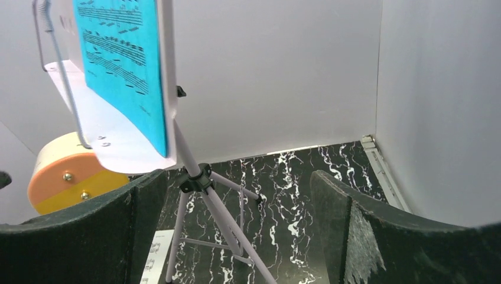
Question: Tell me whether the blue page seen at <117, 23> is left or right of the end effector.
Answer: left

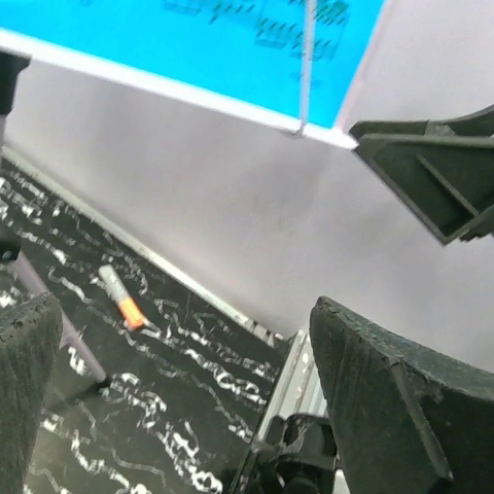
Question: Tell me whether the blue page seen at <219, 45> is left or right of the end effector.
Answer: right

